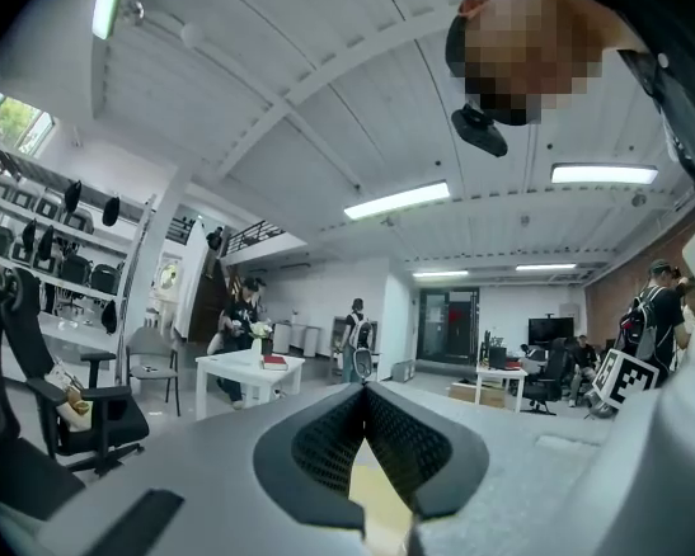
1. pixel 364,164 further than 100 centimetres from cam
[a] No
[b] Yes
b
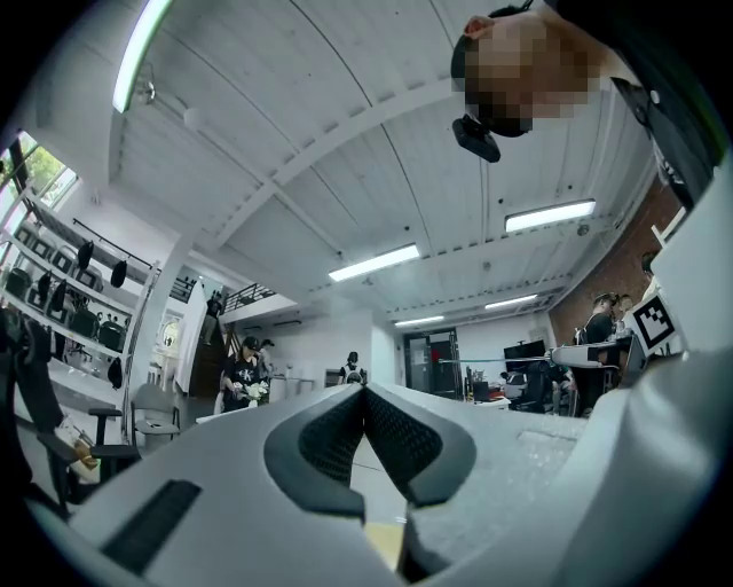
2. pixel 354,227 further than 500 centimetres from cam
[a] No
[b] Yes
a
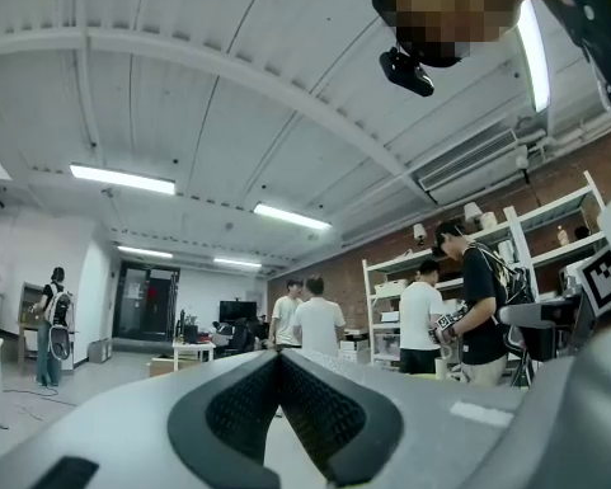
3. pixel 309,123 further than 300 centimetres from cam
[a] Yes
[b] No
b
